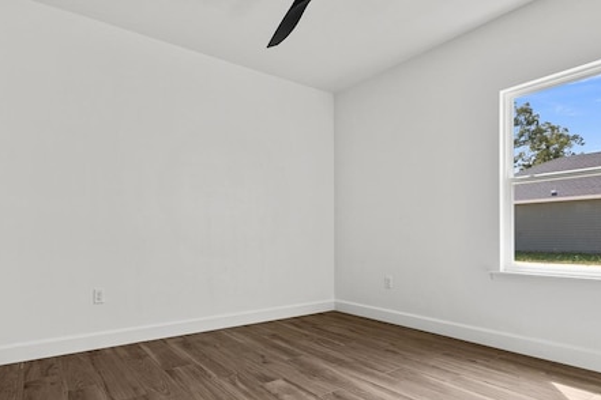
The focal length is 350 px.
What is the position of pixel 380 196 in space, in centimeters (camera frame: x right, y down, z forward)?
(83, -1, 386)

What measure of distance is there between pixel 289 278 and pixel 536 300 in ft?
7.12

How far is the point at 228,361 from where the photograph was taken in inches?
93.3

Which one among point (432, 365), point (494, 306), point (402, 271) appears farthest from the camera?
point (402, 271)

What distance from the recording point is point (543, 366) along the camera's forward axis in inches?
96.6

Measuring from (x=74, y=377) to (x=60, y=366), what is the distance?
26cm

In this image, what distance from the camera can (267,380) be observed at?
2073mm

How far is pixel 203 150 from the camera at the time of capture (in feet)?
10.9

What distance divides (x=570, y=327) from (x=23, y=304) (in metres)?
3.80

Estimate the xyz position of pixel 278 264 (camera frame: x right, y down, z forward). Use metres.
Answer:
(-0.25, 0.72, 3.76)

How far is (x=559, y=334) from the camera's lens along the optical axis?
2565 mm

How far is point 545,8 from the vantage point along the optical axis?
2.86 m

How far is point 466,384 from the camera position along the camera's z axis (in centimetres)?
213

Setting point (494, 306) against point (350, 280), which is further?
point (350, 280)

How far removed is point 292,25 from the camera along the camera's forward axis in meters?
2.49

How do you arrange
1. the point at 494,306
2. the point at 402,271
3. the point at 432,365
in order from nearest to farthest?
1. the point at 432,365
2. the point at 494,306
3. the point at 402,271

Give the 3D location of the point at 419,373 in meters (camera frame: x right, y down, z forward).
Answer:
(0.76, 1.14, 2.28)

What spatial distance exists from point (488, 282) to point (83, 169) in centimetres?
334

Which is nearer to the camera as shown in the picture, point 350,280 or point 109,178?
point 109,178

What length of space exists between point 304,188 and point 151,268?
75.7 inches

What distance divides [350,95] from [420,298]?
238 centimetres

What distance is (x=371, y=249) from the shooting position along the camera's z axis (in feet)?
12.7

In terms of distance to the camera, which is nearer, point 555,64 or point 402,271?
point 555,64
